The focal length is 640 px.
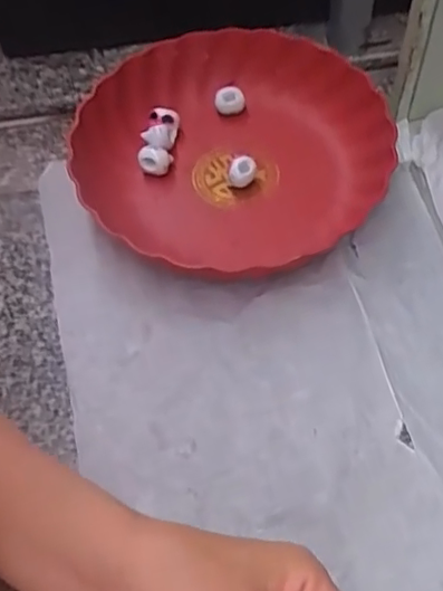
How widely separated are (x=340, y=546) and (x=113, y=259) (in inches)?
10.67

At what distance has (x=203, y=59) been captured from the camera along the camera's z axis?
1.853 feet

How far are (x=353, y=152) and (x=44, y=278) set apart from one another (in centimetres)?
26.7

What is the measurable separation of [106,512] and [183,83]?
0.402 meters

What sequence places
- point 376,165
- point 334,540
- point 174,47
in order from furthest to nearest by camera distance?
point 174,47
point 376,165
point 334,540

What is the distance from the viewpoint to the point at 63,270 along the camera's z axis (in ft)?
1.642

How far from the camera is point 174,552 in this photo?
0.808 feet

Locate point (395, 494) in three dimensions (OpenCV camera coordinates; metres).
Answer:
(0.110, 0.125, 0.388)

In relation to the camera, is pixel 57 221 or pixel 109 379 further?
pixel 57 221

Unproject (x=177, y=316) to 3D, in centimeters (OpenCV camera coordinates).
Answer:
(-3.1, 1.6, 46.9)

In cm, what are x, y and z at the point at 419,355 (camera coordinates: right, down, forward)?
(14.1, 4.3, 44.4)

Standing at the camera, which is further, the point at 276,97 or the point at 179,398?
the point at 276,97

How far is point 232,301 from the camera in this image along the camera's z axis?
0.467m

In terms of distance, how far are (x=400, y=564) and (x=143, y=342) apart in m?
0.226

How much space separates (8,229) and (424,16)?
356 mm

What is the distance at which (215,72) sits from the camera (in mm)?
572

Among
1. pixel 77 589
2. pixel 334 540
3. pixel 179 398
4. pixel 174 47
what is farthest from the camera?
pixel 174 47

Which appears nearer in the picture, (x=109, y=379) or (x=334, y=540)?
(x=334, y=540)

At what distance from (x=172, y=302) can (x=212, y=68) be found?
0.743 feet

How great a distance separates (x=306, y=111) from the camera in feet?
1.872

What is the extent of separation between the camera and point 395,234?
495 millimetres

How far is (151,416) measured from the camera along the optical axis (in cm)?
42.2

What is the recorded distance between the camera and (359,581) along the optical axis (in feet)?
1.177
